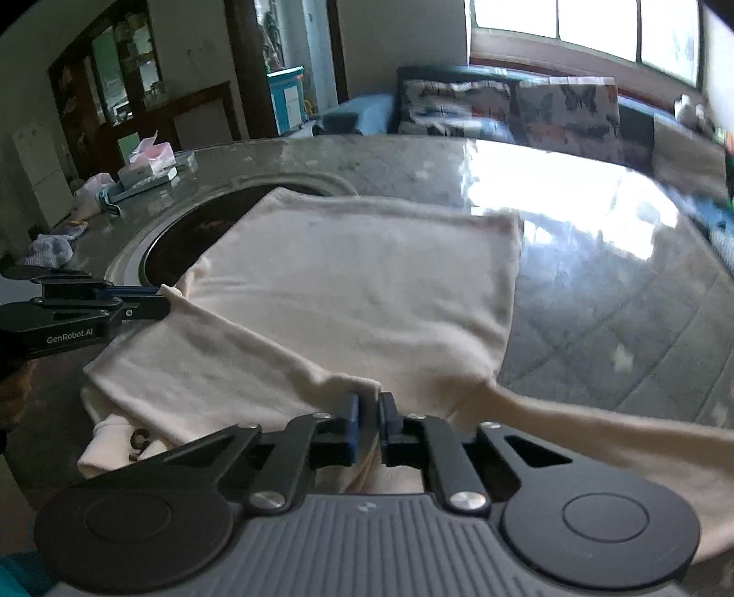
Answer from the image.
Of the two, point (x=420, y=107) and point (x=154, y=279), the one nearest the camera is point (x=154, y=279).
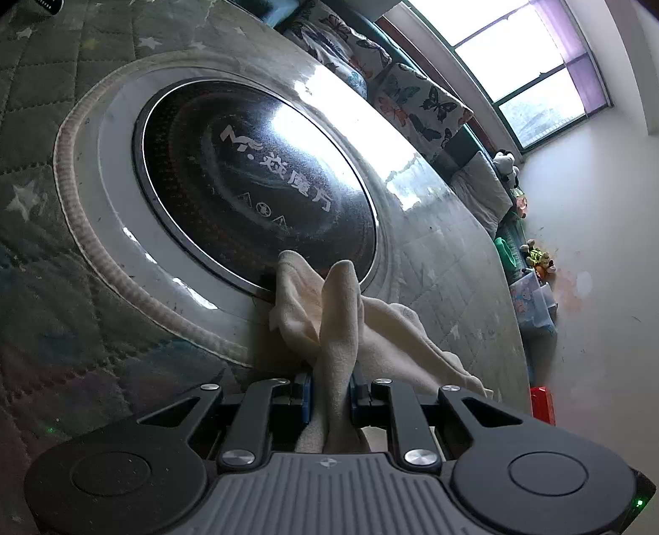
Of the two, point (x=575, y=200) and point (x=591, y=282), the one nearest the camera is point (x=591, y=282).
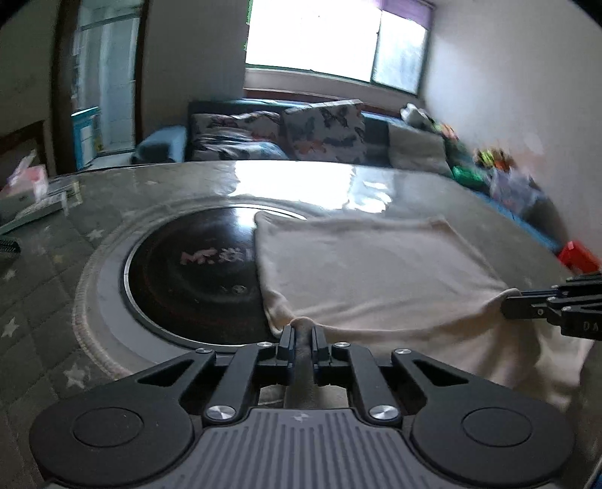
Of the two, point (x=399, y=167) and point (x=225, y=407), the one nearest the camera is point (x=225, y=407).
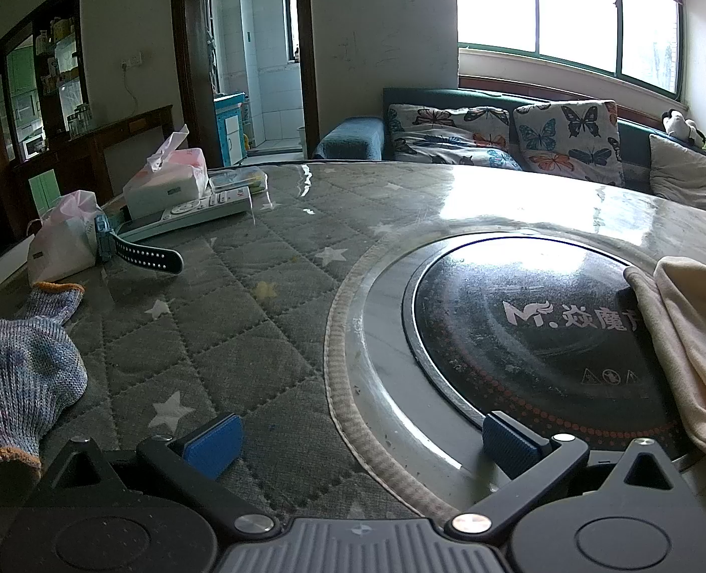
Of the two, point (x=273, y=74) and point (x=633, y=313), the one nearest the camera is point (x=633, y=313).
